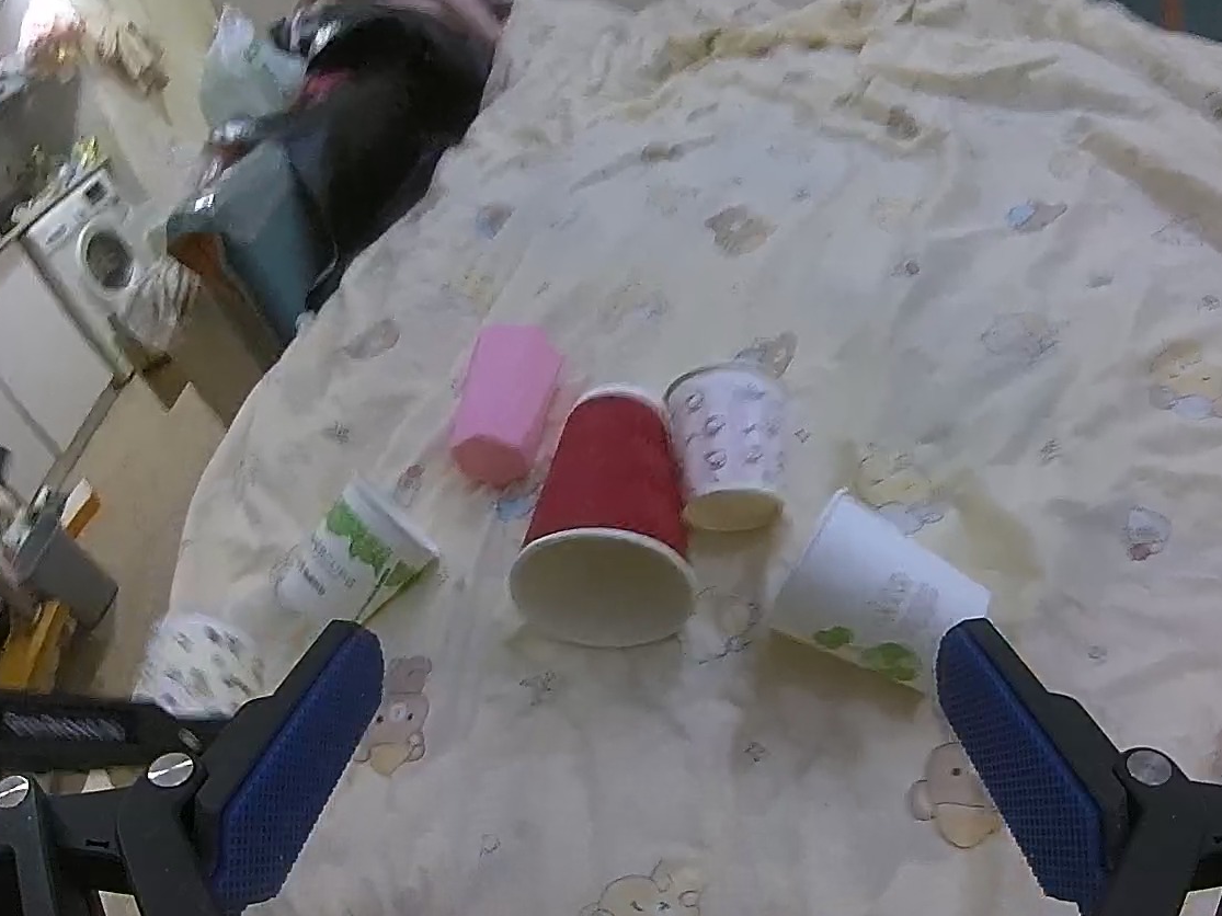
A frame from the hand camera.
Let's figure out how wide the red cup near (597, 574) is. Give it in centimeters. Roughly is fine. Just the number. 7
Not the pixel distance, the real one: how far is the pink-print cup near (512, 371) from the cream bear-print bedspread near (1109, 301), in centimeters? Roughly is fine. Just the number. 41
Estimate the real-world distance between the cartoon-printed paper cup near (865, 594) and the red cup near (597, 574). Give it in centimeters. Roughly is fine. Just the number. 12
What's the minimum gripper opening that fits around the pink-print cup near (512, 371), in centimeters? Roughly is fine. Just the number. 6
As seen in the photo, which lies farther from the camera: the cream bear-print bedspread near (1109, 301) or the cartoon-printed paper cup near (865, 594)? cream bear-print bedspread
